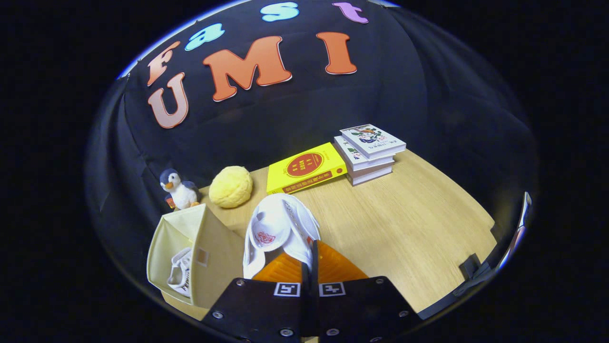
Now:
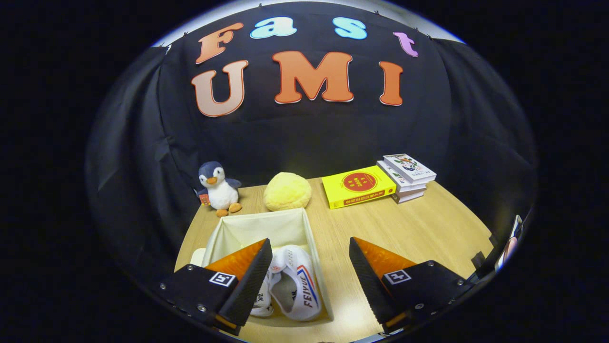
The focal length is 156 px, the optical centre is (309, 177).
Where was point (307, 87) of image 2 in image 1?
[240, 79]
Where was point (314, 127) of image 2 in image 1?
[256, 116]
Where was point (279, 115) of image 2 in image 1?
[223, 111]
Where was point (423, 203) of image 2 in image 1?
[391, 182]
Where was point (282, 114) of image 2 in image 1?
[226, 109]
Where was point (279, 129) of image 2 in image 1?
[225, 124]
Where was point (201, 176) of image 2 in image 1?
[161, 183]
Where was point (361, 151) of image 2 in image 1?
[319, 130]
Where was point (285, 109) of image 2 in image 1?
[226, 105]
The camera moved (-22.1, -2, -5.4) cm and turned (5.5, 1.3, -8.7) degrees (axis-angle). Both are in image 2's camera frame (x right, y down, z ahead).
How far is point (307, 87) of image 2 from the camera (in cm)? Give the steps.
Match in image 1: (240, 79)
Lens distortion: too large to triangulate
Depth ≈ 57.0 cm
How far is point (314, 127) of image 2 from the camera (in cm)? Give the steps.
Match in image 1: (256, 116)
Lens distortion: too large to triangulate
Depth ≈ 68.5 cm
